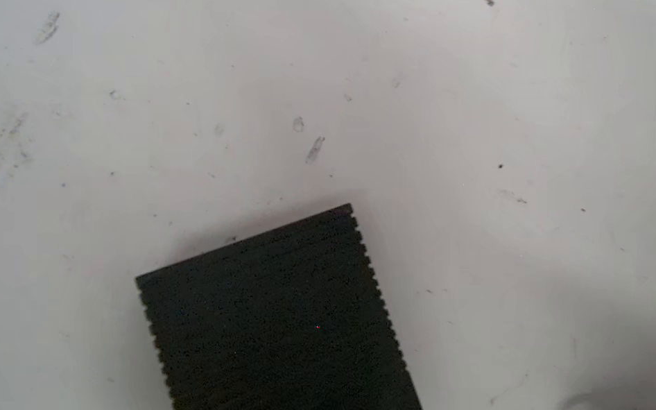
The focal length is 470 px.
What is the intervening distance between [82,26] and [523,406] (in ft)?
0.670

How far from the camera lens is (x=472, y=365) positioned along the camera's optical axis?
0.562 feet

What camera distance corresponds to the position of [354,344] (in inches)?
5.35

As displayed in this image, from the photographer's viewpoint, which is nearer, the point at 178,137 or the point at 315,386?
the point at 315,386

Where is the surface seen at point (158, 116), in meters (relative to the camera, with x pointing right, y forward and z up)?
(-0.059, 0.163, 0.029)

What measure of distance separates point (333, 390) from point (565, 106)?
161 mm

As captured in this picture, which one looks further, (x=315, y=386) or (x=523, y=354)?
(x=523, y=354)

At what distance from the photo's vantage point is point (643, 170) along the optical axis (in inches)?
8.50

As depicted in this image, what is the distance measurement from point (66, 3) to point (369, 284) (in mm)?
139

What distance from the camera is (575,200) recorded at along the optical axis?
7.93 inches

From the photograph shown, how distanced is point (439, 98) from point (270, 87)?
2.78 inches

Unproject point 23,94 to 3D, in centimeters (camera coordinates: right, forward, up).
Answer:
(-10.0, 15.3, 3.4)

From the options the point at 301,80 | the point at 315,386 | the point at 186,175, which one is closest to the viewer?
the point at 315,386

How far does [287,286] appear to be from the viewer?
0.135m

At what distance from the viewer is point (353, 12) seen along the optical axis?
0.195 meters

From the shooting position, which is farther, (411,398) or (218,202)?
(218,202)

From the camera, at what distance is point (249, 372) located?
127mm

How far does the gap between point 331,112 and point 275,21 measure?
40 millimetres

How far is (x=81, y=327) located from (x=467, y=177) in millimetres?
148

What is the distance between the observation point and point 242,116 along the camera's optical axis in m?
0.171

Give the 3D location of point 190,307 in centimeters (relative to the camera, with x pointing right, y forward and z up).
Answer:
(-3.7, 12.6, -2.6)

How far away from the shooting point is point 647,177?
216 mm

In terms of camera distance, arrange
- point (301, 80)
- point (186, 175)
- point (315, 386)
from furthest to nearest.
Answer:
point (301, 80) → point (186, 175) → point (315, 386)
